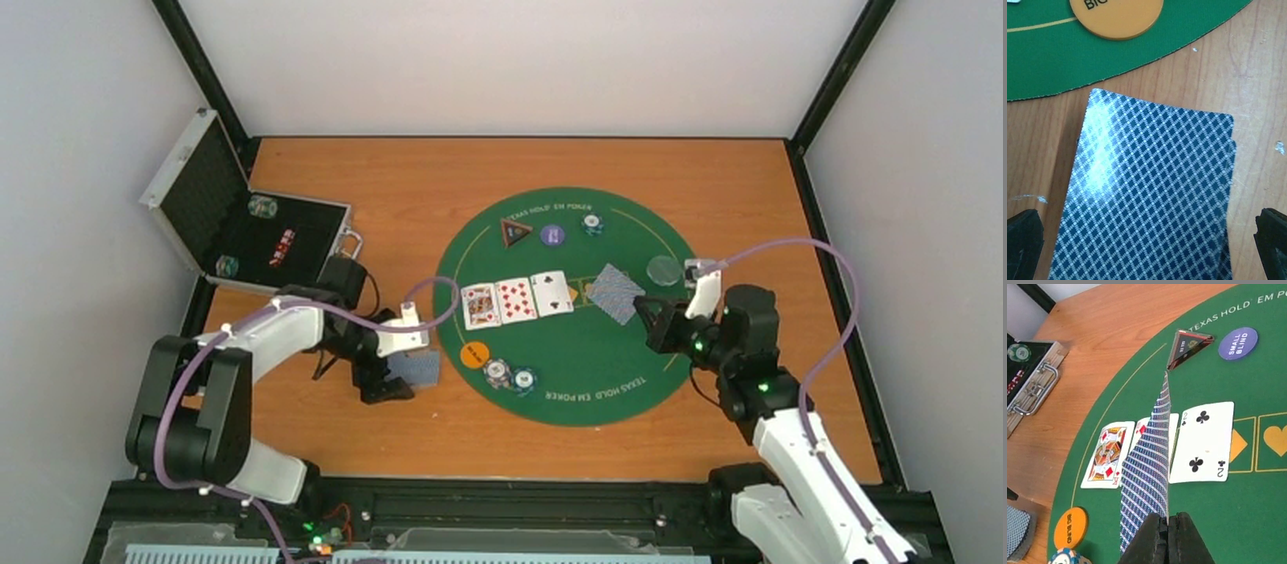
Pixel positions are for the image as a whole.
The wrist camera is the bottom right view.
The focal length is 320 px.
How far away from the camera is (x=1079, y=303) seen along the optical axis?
0.743 metres

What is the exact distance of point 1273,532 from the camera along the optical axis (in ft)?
0.748

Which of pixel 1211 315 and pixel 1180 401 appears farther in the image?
pixel 1211 315

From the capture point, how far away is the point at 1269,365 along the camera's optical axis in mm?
308

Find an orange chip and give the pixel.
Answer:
(1070,527)

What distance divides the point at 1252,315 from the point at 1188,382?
112mm

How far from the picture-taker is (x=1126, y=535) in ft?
0.456

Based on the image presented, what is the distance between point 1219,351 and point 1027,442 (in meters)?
0.353

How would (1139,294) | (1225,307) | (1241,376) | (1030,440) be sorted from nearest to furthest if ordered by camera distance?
(1241,376) → (1225,307) → (1030,440) → (1139,294)

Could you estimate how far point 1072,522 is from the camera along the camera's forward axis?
0.358 m

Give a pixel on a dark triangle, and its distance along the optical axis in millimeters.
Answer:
[1187,347], 392 millimeters

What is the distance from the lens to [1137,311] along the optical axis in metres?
0.548

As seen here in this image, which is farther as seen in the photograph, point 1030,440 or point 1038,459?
point 1030,440

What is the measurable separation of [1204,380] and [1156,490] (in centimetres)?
25.8

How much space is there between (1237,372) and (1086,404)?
245mm

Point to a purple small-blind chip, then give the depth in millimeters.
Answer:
(1238, 342), 346 millimeters

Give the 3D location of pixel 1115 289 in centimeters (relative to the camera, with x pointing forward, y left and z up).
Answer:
(66.0, 6.5, 28.5)

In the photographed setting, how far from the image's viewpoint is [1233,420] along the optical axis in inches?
11.84

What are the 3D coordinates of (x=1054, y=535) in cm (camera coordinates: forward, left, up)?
(36.6, 10.5, -12.7)

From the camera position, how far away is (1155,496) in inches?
4.50
